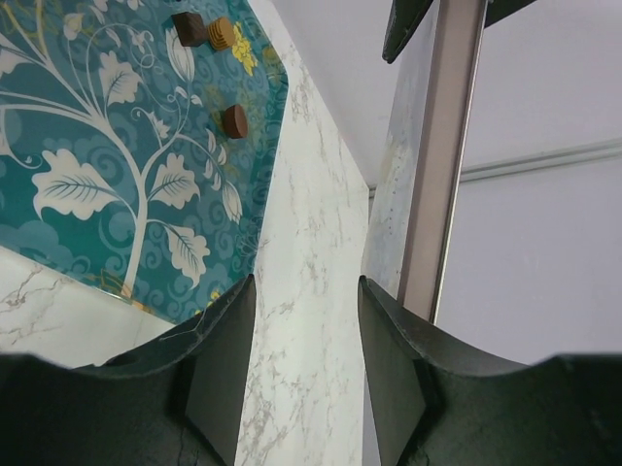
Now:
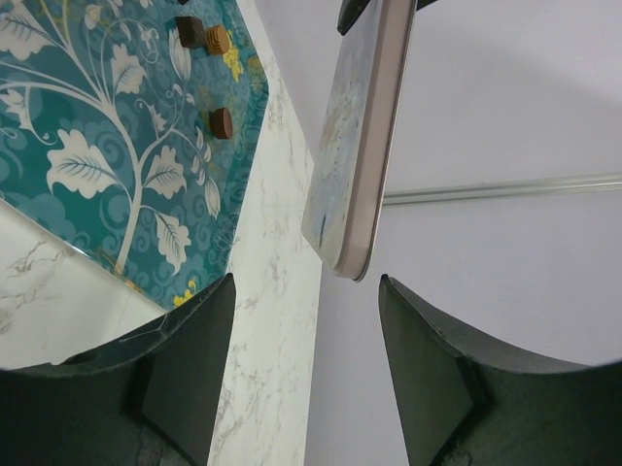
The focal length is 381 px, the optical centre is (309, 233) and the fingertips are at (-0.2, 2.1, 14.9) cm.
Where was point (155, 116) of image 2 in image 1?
[157, 123]
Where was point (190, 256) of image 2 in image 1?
[211, 266]
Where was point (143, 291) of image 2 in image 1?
[155, 311]
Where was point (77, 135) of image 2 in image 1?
[65, 154]
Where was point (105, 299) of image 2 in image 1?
[114, 324]
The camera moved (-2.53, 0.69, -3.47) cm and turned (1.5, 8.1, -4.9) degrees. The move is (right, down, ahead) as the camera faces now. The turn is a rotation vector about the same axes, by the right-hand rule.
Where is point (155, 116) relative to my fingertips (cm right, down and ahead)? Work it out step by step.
Match in image 1: (157, 123)
Lens distortion: small
Corrected for the turn = (157, 123) rotated by (-1.5, -8.1, 4.9) degrees = (102, 111)
Shift in x = 102 - 155 = -53 px
Pixels from centre = 102 - 309 = -207 px
Depth = (focal length * move right - pixels from centre * move ahead) / shift = (381 * (-2.53) - (-207) * (-3.47)) / (-53) = (-963.93 - 718.29) / (-53) = -1682.22 / (-53) = 31.7 cm
Right of the camera ~ -12.9 cm
Down from the camera ~ -9.9 cm
Offset = (right, down, depth) - fingertips = (-12.9, -9.9, 31.7) - (-0.2, 2.1, 14.9) = (-12.7, -12.0, 16.8) cm
Between the fingers? no
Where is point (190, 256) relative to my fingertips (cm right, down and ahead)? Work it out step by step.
Match in image 1: (211, 266)
Lens distortion: small
Corrected for the turn = (211, 266) rotated by (-1.5, -8.1, 4.9) degrees = (148, 267)
Shift in x = 148 - 190 = -42 px
Pixels from centre = 148 - 309 = -161 px
Depth = (focal length * move right - pixels from centre * move ahead) / shift = (381 * (-2.53) - (-161) * (-3.47)) / (-42) = (-963.93 - 558.67) / (-42) = -1522.6 / (-42) = 36.3 cm
Right of the camera = (x - centre x) * depth / focal length = (190 - 309) * 36.3 / 381 = -11.3 cm
Down from the camera = (y - centre y) * depth / focal length = (256 - 233) * 36.3 / 381 = 2.2 cm
Offset = (right, down, depth) - fingertips = (-11.3, 2.2, 36.3) - (-0.2, 2.1, 14.9) = (-11.1, 0.1, 21.4) cm
Between the fingers? no
